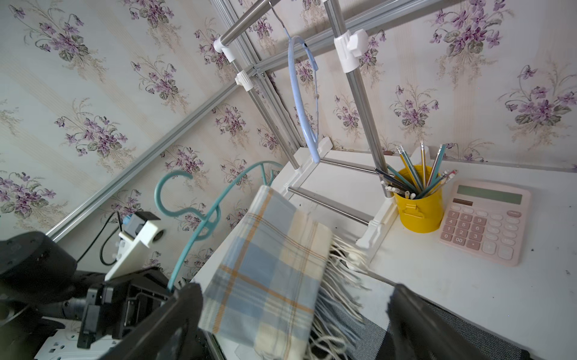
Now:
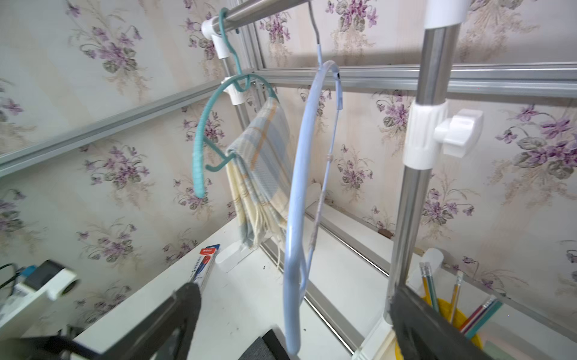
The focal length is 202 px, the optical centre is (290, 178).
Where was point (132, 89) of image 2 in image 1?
[179, 107]
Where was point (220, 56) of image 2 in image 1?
[230, 60]
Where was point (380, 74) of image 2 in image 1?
hidden
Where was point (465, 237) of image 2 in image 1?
[441, 127]
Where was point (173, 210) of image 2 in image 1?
[225, 187]
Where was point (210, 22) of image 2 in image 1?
[219, 39]
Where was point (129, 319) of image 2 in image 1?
[219, 261]
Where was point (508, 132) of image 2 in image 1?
[436, 35]
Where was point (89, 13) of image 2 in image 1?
[145, 65]
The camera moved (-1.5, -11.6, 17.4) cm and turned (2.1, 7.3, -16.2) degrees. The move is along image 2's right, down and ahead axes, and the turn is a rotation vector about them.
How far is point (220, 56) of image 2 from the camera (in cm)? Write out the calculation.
Same point in image 1: (230, 60)
Lens distortion: small, but non-square pixels can throw off triangulation
Depth: about 37.3 cm
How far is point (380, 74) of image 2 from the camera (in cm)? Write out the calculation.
Same point in image 1: hidden, so can't triangulate
Depth: about 36.5 cm
